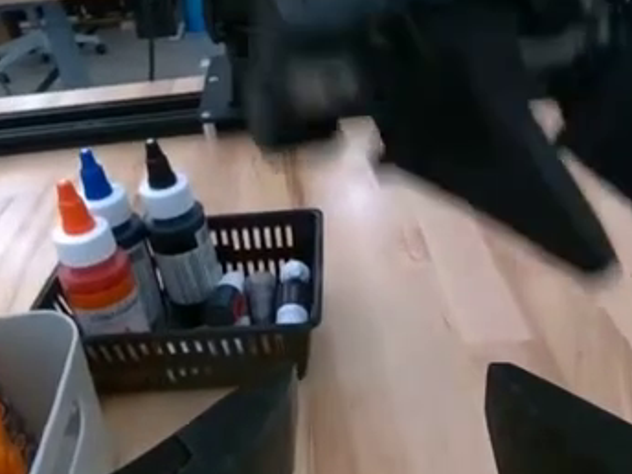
Prompt: Between saying the black cap located at (162,177) is on the photo's right and saying it is on the photo's left, which is accurate, the first or the second?
Response: the second

Prompt: In the camera's view, which direction should the gripper travel to reach the white cap located at (85,248), right or left?
Response: left

